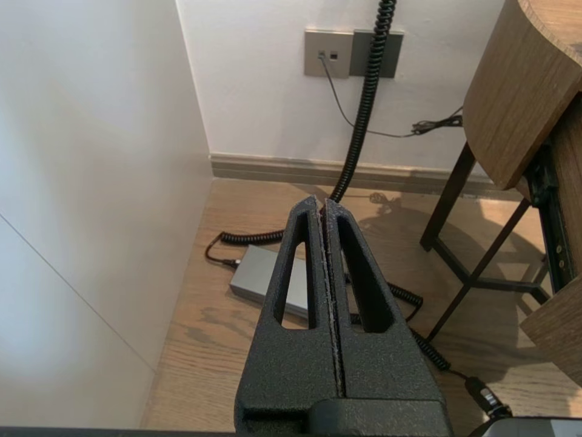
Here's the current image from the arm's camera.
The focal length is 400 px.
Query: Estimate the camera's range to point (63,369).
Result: I'd estimate 44.3 cm.
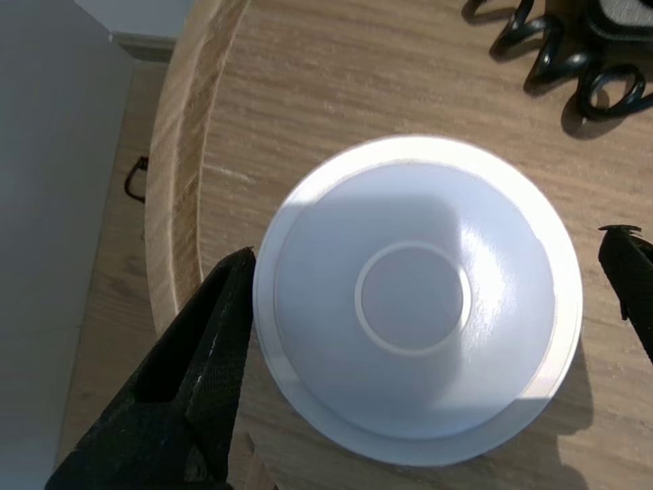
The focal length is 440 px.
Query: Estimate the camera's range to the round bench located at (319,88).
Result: I'd estimate 17.7 cm.
